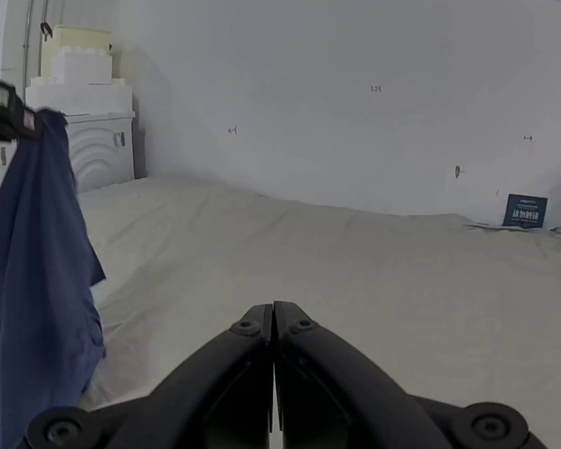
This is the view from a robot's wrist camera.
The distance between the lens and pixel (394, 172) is 109.7 cm.
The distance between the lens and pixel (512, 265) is 63.6 cm.
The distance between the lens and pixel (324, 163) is 120.3 cm.
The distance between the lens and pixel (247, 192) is 129.7 cm.
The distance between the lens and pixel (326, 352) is 7.7 cm.
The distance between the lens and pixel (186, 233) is 84.7 cm.
